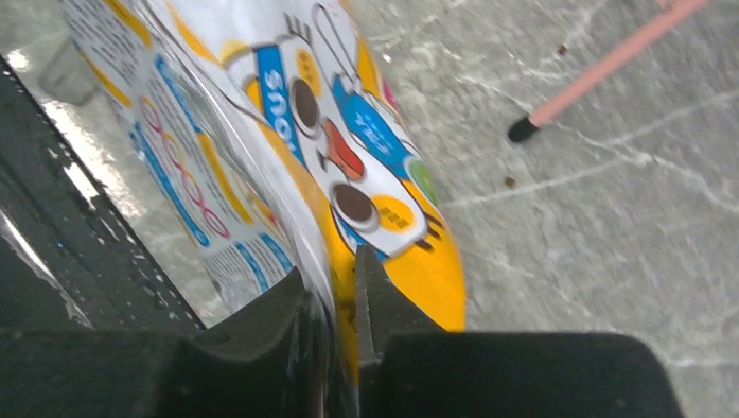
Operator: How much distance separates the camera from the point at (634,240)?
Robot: About 0.470 m.
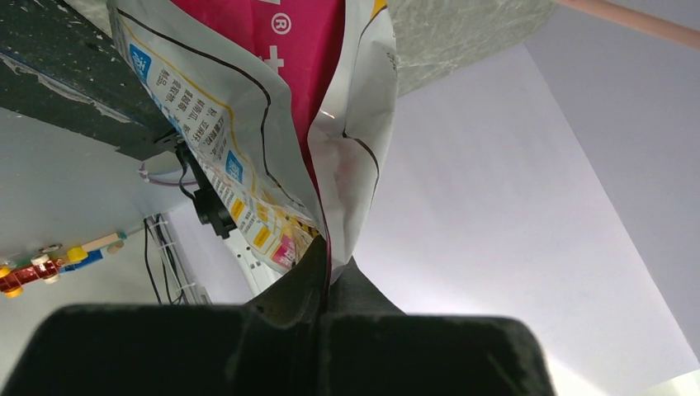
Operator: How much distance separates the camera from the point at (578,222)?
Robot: About 0.853 m.
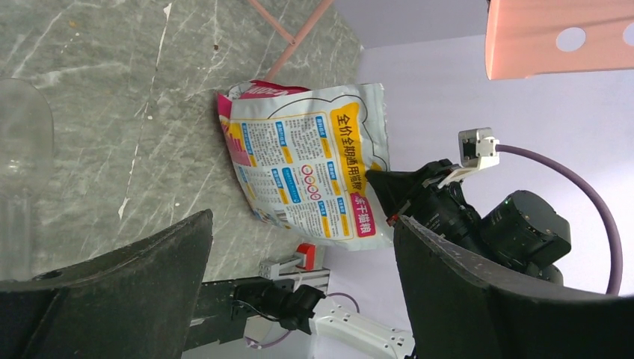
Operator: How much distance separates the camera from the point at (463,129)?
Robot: About 0.844 m.
